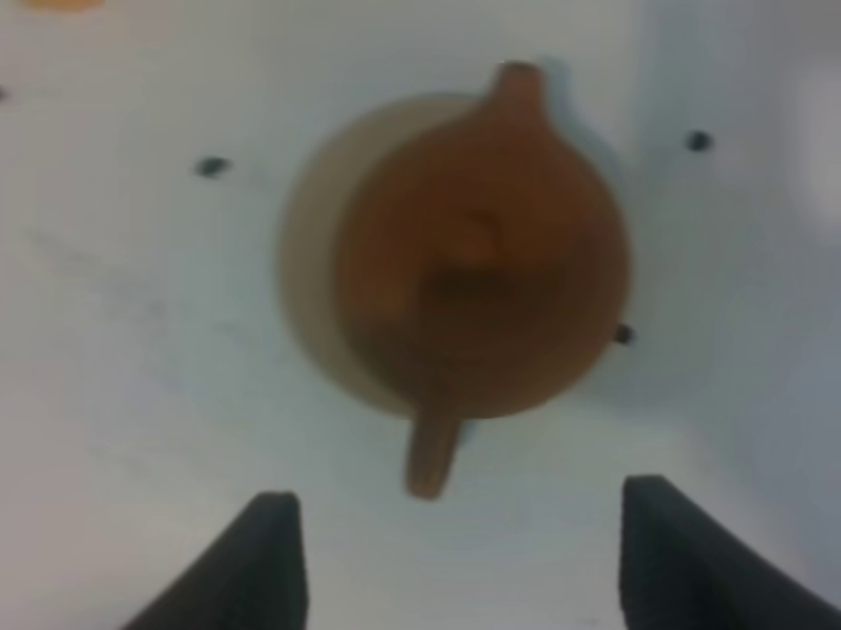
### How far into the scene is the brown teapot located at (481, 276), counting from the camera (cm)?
20.6

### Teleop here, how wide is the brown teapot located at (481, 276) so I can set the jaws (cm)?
8.2

